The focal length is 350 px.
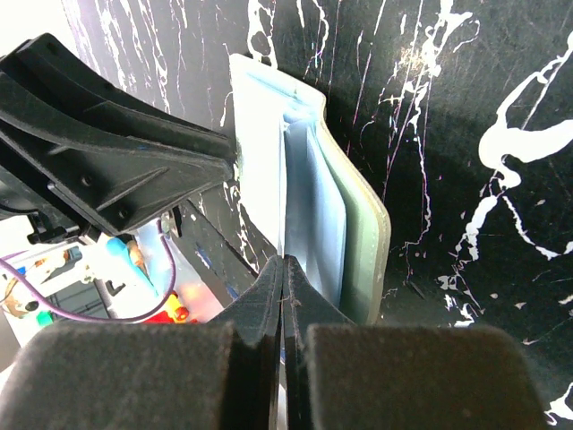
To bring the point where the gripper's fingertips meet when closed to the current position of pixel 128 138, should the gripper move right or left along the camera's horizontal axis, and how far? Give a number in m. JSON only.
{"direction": "left", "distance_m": 0.084}

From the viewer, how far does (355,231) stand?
0.114 metres

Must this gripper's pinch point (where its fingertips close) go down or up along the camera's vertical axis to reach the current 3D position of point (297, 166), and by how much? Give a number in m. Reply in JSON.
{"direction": "up", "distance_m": 0.042}

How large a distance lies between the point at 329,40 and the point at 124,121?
0.133 m

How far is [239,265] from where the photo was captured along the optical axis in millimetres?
339

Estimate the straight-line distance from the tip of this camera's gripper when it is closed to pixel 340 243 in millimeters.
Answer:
37

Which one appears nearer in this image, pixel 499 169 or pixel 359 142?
pixel 499 169

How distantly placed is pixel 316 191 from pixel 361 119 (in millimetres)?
35

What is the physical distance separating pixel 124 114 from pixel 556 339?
0.226 meters

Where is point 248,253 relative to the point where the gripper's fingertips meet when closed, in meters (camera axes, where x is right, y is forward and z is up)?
(-0.031, 0.149, -0.009)

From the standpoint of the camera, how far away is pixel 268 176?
0.618 feet

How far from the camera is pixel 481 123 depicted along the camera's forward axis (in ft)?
0.342

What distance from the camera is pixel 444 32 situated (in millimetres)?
103

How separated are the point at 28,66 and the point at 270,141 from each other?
0.138m

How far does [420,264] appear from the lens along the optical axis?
0.145m

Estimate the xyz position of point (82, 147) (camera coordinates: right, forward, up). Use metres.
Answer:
(-0.102, 0.175, 0.036)

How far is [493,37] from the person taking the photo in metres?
0.093

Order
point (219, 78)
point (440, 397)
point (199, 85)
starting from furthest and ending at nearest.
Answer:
1. point (199, 85)
2. point (219, 78)
3. point (440, 397)

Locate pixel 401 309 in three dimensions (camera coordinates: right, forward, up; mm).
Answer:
(54, 166, -43)

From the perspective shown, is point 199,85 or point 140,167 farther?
point 199,85

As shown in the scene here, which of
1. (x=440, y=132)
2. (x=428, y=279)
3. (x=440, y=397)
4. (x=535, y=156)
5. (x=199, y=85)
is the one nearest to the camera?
(x=440, y=397)

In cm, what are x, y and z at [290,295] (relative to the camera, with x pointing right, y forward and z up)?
(0.1, 10.0, -2.2)

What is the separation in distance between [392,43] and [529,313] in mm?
101

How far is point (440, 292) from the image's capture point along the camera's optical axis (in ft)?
0.466

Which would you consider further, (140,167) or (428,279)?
(140,167)

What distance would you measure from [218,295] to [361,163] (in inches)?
12.78

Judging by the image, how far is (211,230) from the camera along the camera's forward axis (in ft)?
1.196
